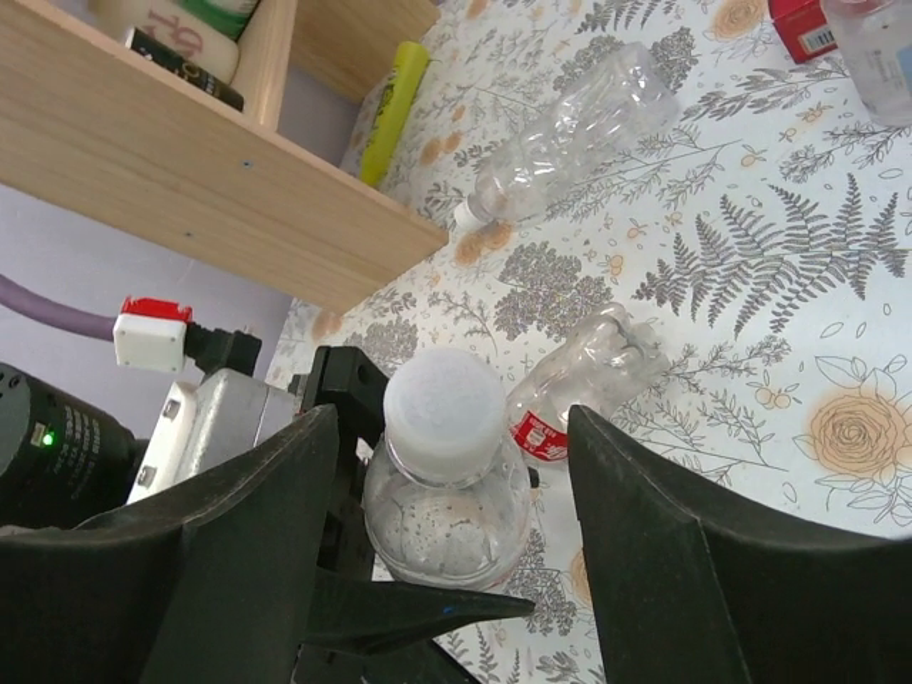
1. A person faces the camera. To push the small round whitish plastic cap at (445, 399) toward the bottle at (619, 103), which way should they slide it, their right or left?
Left.
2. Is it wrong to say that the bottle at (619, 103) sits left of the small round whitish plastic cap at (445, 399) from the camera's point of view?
Yes.
